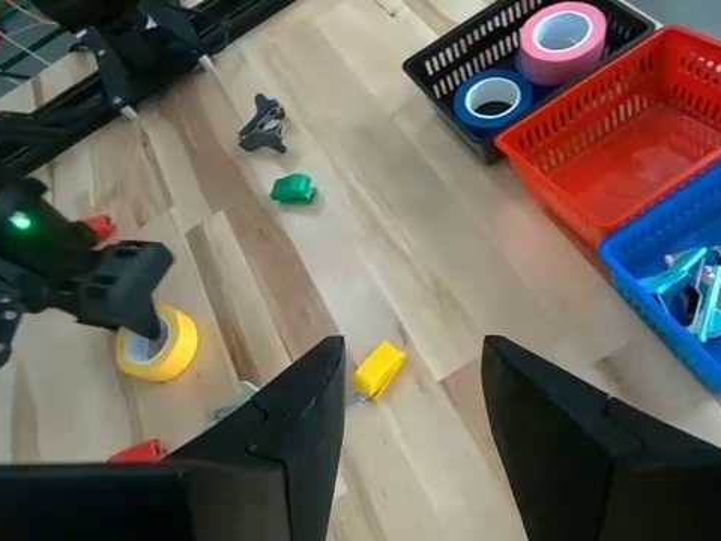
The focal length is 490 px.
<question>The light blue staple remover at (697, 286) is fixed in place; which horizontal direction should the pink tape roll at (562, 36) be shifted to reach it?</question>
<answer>right</answer>
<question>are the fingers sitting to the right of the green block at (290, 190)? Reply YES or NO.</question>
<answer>YES</answer>
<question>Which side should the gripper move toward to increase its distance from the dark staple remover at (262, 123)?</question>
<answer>right</answer>
